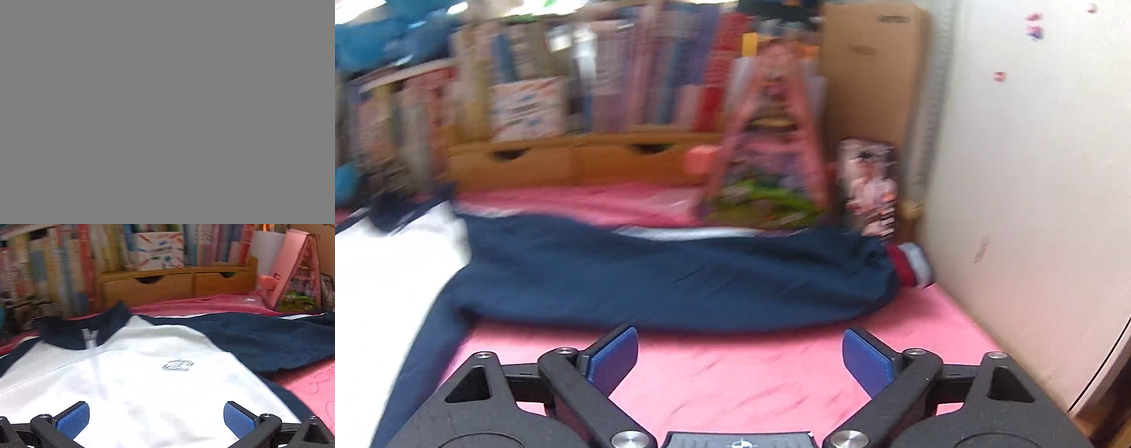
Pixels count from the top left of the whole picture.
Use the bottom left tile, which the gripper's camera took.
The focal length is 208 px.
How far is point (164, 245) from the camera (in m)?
0.451
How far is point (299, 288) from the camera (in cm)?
45.7
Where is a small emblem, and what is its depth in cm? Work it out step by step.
Pixel: (177, 365)
Opposite edges: (165, 364), (190, 366)
Apparent size = √((190 - 165)² + (366 - 364)²) = 25 px
True size ≈ 3.6 cm
Distance from the camera = focal length · true size / apparent size = 208 · 3.6 / 25 = 30.0 cm
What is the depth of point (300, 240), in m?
0.381
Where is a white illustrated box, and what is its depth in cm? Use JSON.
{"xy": [160, 249], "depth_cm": 45.3}
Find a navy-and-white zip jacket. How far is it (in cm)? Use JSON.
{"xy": [136, 374], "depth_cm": 26.2}
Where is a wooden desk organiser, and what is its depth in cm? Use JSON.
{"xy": [178, 284], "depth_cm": 50.8}
